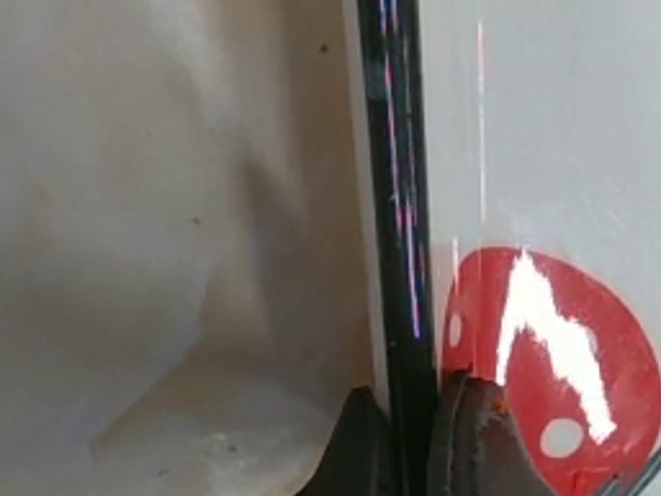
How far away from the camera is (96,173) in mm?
120

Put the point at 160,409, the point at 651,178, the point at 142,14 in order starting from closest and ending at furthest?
the point at 142,14
the point at 160,409
the point at 651,178

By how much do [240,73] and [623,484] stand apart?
0.109 m

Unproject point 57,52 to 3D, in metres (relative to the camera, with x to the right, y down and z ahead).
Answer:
(-0.027, -0.019, 0.113)

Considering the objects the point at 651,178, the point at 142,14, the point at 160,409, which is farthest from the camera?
the point at 651,178

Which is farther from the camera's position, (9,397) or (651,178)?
(651,178)

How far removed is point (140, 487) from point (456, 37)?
0.068 m

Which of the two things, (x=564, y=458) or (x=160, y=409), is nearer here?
(x=160, y=409)

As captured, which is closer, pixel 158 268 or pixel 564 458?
pixel 158 268

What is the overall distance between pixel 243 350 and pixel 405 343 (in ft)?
0.066

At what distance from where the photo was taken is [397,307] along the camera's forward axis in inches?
5.47

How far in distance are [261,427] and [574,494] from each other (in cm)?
6.5

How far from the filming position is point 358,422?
0.130m

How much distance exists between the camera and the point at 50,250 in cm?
12.2

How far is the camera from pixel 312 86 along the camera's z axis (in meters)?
0.129

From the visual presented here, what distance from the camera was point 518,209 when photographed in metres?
0.151

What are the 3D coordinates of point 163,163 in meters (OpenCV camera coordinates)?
(-0.018, -0.009, 0.123)

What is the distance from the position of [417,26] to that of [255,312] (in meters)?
0.040

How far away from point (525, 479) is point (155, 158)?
0.171 feet

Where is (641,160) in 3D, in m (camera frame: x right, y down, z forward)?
(0.045, -0.013, 0.159)

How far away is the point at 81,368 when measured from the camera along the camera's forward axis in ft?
0.425

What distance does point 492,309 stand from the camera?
0.512ft

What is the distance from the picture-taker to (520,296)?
15.8 centimetres
